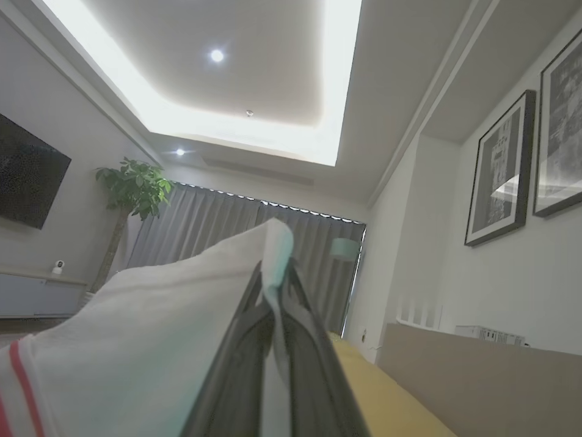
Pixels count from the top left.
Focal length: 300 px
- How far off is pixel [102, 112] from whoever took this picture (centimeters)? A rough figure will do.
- Roughly 316 cm from the viewpoint.
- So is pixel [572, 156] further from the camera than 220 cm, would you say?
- no
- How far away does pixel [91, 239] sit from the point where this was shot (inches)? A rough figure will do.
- I'd estimate 130 in.
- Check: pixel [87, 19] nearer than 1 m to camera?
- no
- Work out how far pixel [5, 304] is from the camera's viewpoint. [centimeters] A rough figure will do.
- I'd say 208 cm.
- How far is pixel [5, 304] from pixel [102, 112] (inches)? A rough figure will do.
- approx 82 in
